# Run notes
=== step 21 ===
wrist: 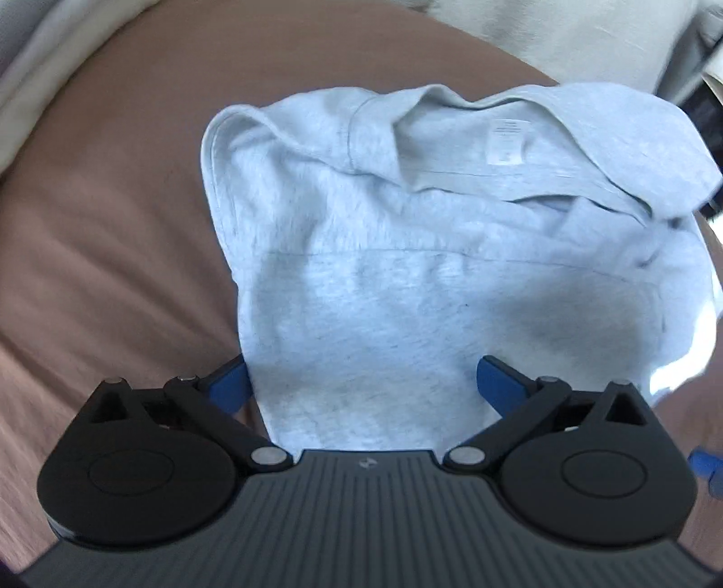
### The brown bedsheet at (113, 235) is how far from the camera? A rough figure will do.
approximately 125 millimetres

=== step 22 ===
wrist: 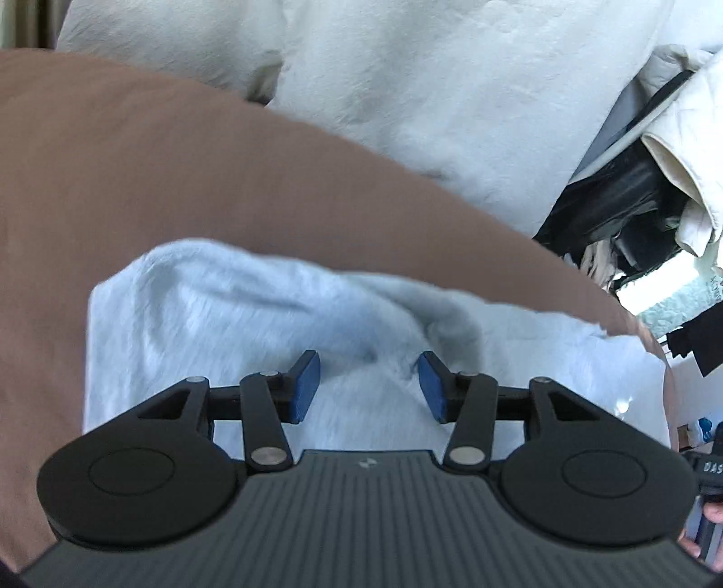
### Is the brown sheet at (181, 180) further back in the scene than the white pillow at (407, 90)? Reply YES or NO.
NO

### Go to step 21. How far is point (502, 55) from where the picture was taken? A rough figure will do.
approximately 225 millimetres

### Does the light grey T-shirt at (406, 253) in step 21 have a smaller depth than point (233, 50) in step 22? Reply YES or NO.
YES

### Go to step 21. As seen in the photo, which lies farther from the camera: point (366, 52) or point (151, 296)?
point (366, 52)

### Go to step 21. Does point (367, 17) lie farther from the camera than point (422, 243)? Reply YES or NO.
YES

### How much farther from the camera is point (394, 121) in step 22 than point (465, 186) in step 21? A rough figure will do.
172 millimetres

